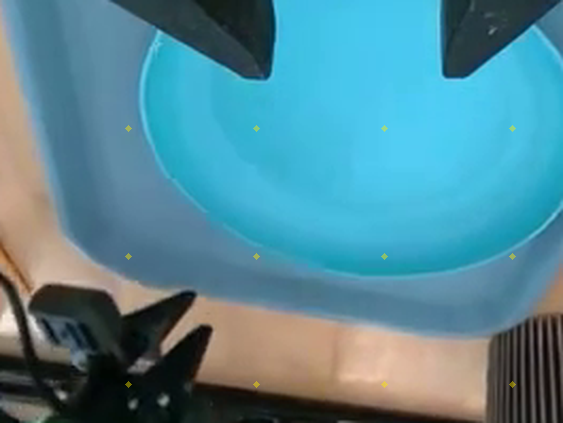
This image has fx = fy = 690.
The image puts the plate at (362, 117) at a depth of 408 mm.
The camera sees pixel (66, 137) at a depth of 476 mm.
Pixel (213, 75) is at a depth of 402 mm.
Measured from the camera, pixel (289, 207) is 477 mm away.
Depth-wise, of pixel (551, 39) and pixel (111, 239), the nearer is pixel (551, 39).
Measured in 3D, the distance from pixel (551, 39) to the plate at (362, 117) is 120 mm.
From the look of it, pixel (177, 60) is 385 mm from the camera.
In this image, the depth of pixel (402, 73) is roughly 375 mm.
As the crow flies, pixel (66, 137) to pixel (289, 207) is 149 mm.
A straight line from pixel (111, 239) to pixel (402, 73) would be 278 mm long.
